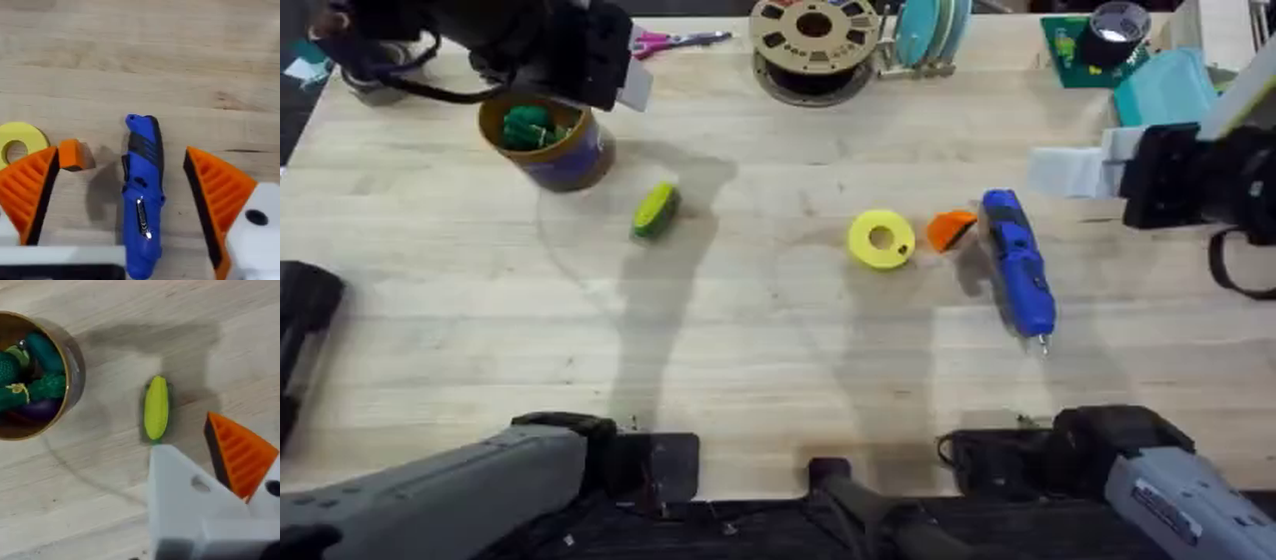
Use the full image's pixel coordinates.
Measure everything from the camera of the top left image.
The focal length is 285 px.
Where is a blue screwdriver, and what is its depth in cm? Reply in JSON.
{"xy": [142, 195], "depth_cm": 34.9}
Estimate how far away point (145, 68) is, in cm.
42.3
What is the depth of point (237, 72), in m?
0.42
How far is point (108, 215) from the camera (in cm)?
38.6
